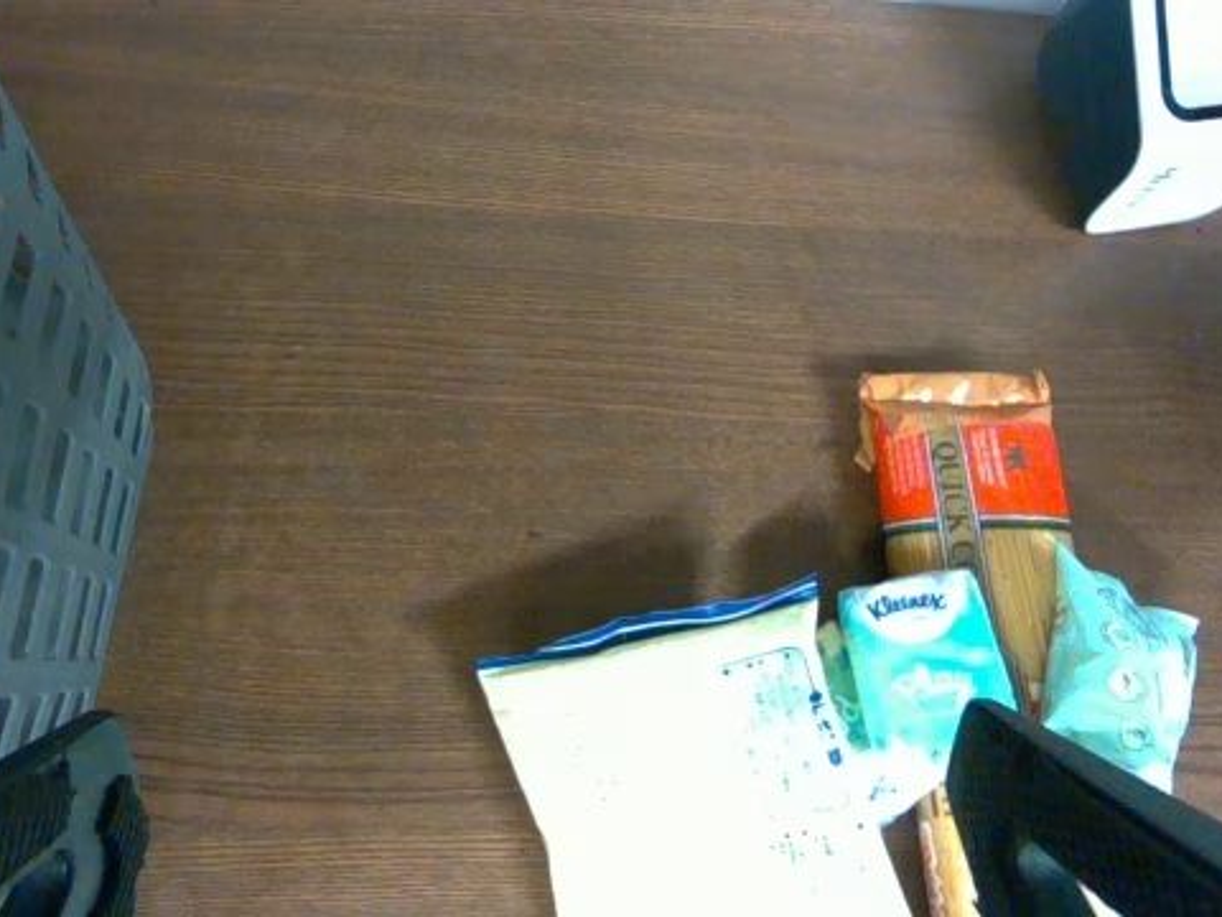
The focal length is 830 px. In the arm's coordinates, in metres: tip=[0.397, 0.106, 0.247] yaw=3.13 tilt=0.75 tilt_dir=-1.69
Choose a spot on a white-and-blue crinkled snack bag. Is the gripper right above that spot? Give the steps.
White-and-blue crinkled snack bag: at (1118, 686)
Going straight down, the gripper lands at: (482, 718)
Offset right in the image: about 0.238 m
Offset up in the image: about 0.012 m
Image right, in the arm's axes = (cos(yaw), sin(yaw)) = (cos(3.13), sin(3.13)) = (-1.000, 0.012)
Image up, in the arm's axes = (-sin(yaw), cos(yaw)) = (-0.012, -1.000)
Move = offset right * image right + offset up * image up = 0.238 * (-1.000, 0.012) + 0.012 * (-0.012, -1.000) = (-0.238, -0.009) m
Target = tip + move = (0.397, 0.106) + (-0.238, -0.009) = (0.159, 0.097) m
Length of the move = sqrt((-0.238)^2 + (-0.009)^2) = 0.238 m
Lined up (within 0.02 m)? 0.238 >= 0.02, so no
